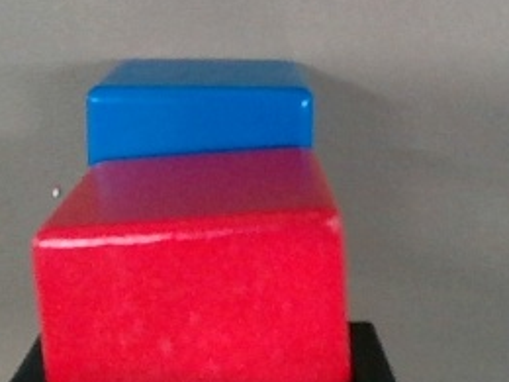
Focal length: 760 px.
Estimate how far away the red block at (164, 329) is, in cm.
12.3
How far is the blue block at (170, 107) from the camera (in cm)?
16.5
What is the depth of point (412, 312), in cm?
22.5
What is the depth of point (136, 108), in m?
0.17
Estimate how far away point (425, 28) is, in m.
0.21
